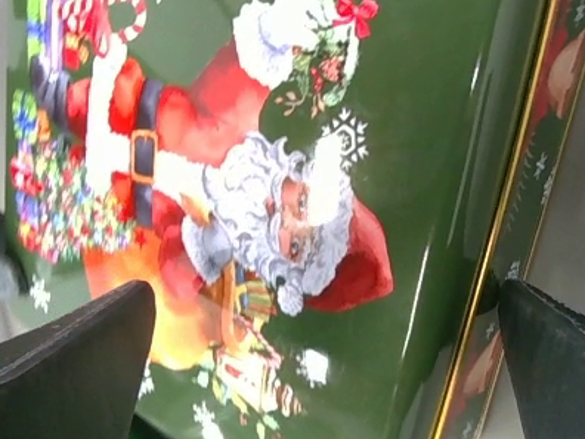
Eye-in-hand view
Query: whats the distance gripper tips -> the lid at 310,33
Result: 65 millimetres.
